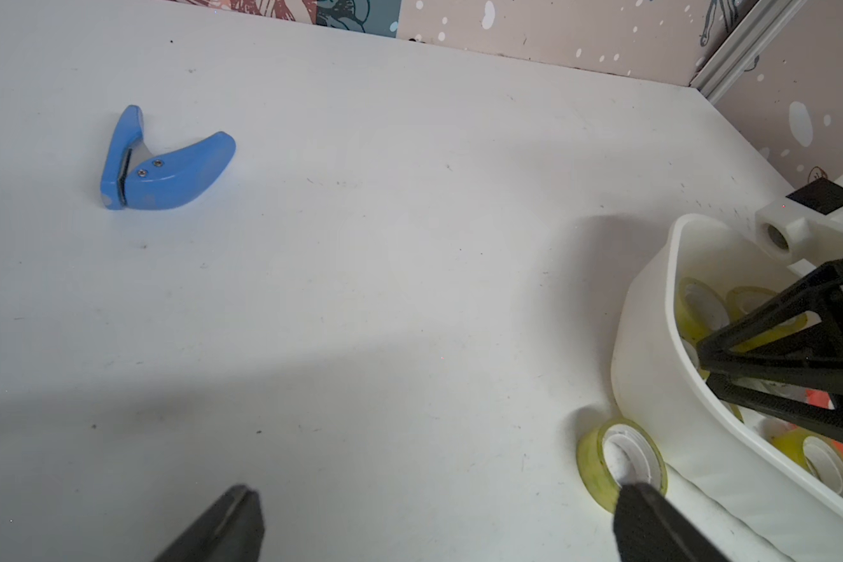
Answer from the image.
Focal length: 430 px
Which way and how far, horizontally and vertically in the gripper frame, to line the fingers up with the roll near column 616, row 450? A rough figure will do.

Right: 10cm, down: 11cm.

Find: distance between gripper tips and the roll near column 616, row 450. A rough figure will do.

18cm.

